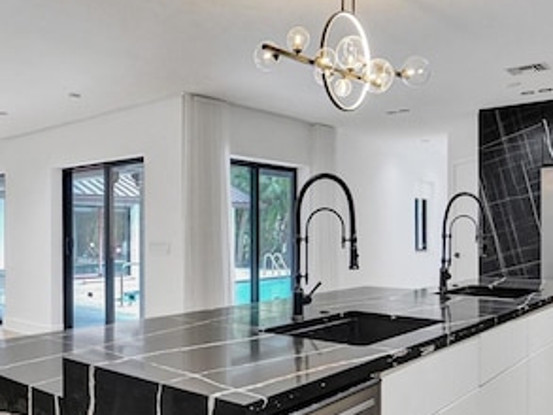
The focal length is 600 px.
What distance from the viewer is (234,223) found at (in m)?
6.82

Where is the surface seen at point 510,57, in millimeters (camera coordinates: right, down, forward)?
(1677, -1107, 4911)

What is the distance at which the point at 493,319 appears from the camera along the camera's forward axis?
2630mm

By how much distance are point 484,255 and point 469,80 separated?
2.22 m

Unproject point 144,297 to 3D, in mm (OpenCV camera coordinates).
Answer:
(-1381, 926, 6029)

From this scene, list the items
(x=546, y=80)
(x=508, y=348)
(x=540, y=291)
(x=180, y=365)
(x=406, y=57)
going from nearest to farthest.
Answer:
(x=180, y=365)
(x=508, y=348)
(x=540, y=291)
(x=406, y=57)
(x=546, y=80)

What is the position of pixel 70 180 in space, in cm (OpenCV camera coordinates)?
(-257, -35, 715)

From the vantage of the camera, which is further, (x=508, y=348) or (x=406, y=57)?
(x=406, y=57)

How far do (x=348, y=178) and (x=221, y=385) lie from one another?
7.15 m

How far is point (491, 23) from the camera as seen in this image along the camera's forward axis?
4112 millimetres

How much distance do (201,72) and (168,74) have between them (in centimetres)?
27

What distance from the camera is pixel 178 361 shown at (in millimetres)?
1632

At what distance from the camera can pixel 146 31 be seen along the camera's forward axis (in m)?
3.82

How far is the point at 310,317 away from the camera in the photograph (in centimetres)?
263

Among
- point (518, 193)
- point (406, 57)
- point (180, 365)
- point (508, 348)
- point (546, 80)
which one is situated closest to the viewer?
point (180, 365)

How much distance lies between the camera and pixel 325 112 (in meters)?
6.87

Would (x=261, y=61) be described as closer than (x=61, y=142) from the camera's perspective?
Yes

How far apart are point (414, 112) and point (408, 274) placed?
3.68 meters

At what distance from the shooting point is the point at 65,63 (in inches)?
173

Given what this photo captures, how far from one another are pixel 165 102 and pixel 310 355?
14.8 ft

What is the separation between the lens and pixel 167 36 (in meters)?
3.96

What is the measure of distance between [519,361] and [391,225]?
6.63 meters

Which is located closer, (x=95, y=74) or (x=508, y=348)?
(x=508, y=348)
